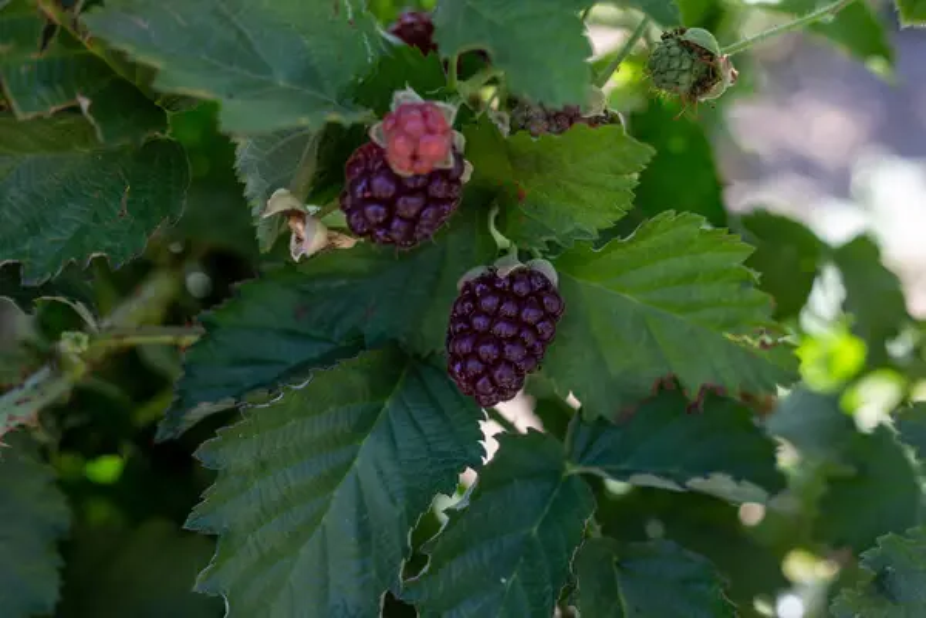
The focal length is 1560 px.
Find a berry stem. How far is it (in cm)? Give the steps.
Location: (622, 53)
Edges: (596, 85), (648, 16)
Apparent size = sqrt((648 - 596)^2 + (85 - 16)^2) = 86 px
True size ≈ 1.7 cm
Distance = focal length * true size / apparent size = 1560 * 1.7 / 86 = 30.8 cm
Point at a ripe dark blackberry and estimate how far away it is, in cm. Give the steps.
Location: (500, 332)
Edges: (469, 394), (531, 269)
Apparent size = sqrt((531 - 469)^2 + (394 - 269)^2) = 140 px
True size ≈ 2.7 cm
Distance = focal length * true size / apparent size = 1560 * 2.7 / 140 = 30.1 cm
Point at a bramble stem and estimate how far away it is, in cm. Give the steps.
Location: (145, 337)
Edges: (90, 342), (202, 332)
Apparent size = sqrt((202 - 90)^2 + (342 - 332)^2) = 112 px
True size ≈ 2.6 cm
Distance = focal length * true size / apparent size = 1560 * 2.6 / 112 = 36.2 cm
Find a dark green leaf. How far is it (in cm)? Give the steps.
Location: (327, 314)
Edges: (161, 428), (488, 246)
Apparent size = sqrt((488 - 161)^2 + (428 - 246)^2) = 374 px
True size ≈ 7.9 cm
Distance = focal length * true size / apparent size = 1560 * 7.9 / 374 = 33.0 cm
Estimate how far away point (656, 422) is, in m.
0.368
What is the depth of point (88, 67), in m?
0.302
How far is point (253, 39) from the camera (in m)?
0.284
